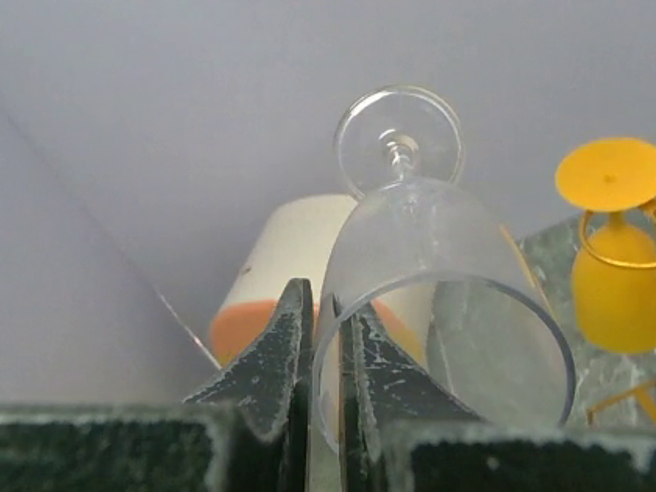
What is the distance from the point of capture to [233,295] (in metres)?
0.642

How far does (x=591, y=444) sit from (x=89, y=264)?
0.721 meters

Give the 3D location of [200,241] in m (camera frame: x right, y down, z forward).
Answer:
(-0.164, -0.007, 0.795)

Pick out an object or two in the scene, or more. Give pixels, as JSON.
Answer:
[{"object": "orange glass", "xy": [616, 266]}, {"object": "clear wine glass", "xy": [433, 235]}]

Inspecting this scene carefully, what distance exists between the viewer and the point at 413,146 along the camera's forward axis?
0.959 feet

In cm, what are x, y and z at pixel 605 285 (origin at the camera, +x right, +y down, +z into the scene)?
(21.5, 3.0, 47.0)

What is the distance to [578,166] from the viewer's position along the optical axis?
0.440 metres

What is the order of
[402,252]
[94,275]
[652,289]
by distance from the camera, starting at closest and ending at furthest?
[402,252] → [652,289] → [94,275]

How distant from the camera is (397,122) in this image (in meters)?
0.298

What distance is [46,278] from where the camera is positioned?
60.6cm

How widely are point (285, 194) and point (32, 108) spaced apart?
30.1 centimetres

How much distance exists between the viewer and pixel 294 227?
2.222ft

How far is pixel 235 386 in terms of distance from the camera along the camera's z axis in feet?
0.289

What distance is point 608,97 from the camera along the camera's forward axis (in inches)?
30.10

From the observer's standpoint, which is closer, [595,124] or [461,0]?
[461,0]

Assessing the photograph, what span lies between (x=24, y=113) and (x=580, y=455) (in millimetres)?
724

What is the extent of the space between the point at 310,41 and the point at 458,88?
190 millimetres

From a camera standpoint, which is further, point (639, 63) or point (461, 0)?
point (639, 63)
